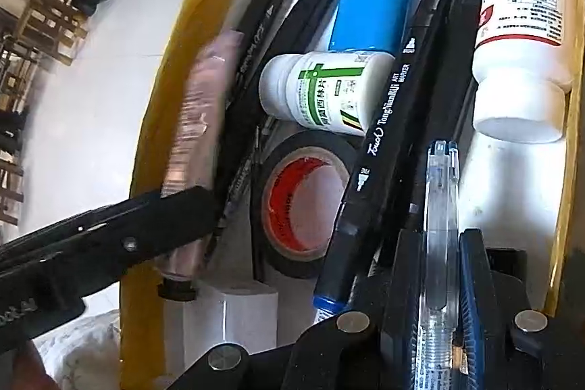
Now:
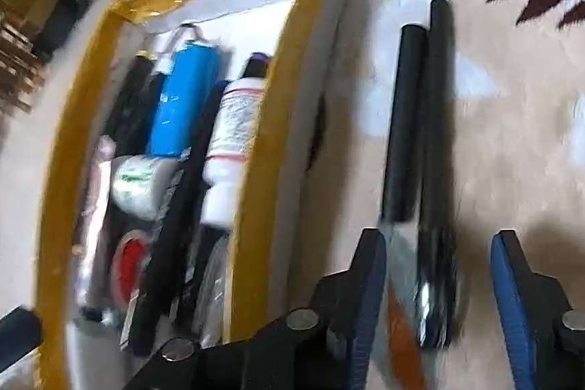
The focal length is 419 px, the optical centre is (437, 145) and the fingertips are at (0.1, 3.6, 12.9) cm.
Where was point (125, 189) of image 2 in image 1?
[310, 88]
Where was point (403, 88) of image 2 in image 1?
out of view
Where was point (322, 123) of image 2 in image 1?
out of view
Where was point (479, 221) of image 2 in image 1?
out of view
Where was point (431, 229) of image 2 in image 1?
out of view
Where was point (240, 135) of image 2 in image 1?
[541, 15]
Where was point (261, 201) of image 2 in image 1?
[579, 90]
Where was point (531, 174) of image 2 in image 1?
out of view
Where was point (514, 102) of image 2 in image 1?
out of view
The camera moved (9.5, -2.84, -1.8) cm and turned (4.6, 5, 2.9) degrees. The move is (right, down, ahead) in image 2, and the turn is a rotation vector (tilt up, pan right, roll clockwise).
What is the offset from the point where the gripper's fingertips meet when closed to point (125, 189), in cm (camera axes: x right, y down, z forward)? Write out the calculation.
Same point in image 1: (310, 88)
Lens distortion: too large to triangulate
Depth by eye ≈ 16.7 cm
Right of the camera ≈ -15.7 cm
Down from the camera ≈ 2.2 cm
From the fingertips = (right, down, depth) − fingertips = (-15.7, 2.2, 16.7) − (0.1, 3.6, 12.9) = (-15.8, -1.4, 3.8) cm
Between the fingers? no
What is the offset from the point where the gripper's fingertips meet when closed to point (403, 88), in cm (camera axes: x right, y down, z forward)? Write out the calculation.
Same point in image 1: out of view, so can't triangulate
Depth by eye ≈ 16.5 cm
Right of the camera = (x − centre x) × depth ÷ focal length = (403 − 437) × 16.5 ÷ 419 = -1.3 cm
Down from the camera = (y − centre y) × depth ÷ focal length = (88 − 145) × 16.5 ÷ 419 = -2.2 cm
From the fingertips = (right, down, depth) − fingertips = (-1.3, -2.2, 16.5) − (0.1, 3.6, 12.9) = (-1.4, -5.8, 3.6) cm
Between the fingers? no
